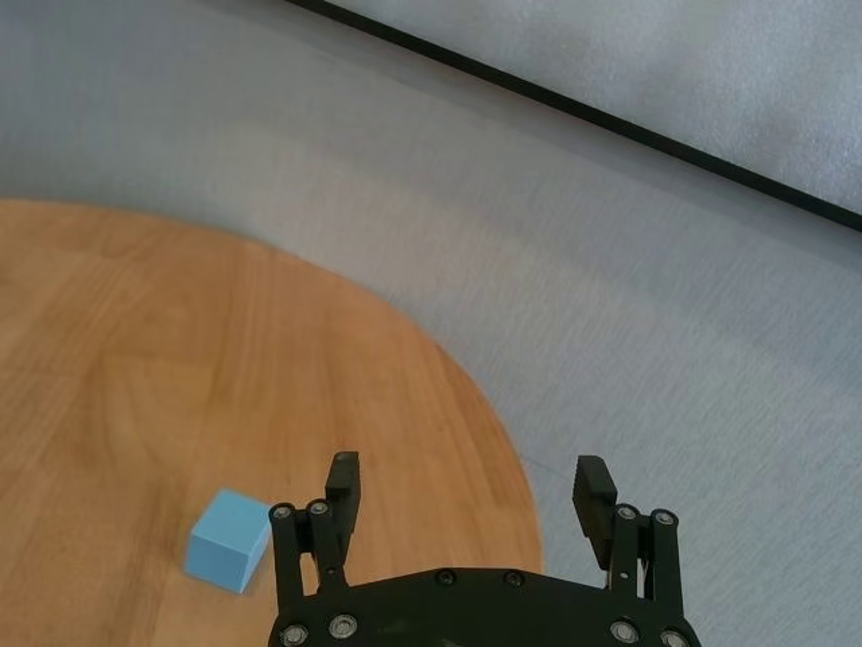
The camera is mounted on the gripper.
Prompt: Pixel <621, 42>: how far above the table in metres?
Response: 0.299 m

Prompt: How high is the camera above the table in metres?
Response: 0.253 m

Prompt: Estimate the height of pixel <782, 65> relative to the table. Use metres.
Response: 0.322 m

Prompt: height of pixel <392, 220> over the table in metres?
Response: 0.080 m

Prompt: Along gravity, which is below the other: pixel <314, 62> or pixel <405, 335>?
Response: Pixel <405, 335>

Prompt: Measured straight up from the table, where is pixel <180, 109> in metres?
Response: 0.102 m

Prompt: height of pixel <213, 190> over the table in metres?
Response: 0.032 m

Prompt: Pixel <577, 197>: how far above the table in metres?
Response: 0.172 m

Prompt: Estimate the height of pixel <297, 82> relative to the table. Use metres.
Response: 0.172 m

